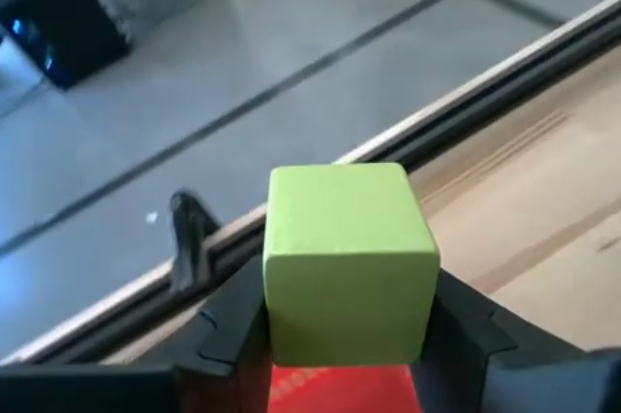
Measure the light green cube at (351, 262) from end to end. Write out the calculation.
Actual span: about 4.0 cm
Edges: (351, 164), (351, 365)
Apparent span = 365 - 164 = 201 px
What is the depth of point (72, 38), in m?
2.393
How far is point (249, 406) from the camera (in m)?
0.072
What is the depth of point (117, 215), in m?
1.707
